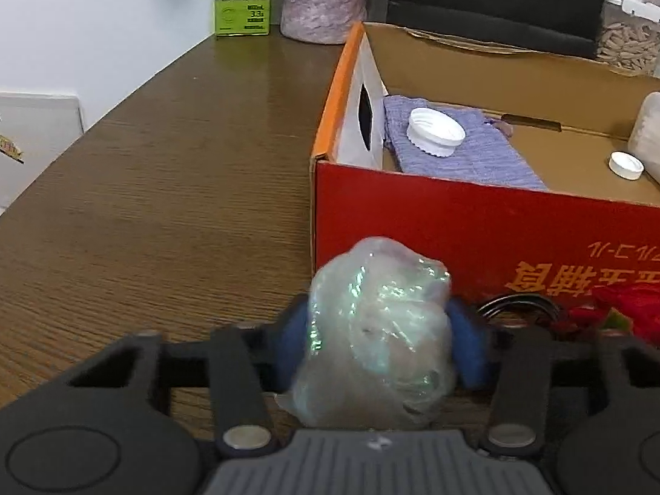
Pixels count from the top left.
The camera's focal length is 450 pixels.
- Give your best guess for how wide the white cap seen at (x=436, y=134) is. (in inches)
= 1.5
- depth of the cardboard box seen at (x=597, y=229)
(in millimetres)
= 175
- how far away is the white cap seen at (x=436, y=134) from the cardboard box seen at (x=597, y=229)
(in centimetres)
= 15.2
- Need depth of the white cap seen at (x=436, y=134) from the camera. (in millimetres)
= 306
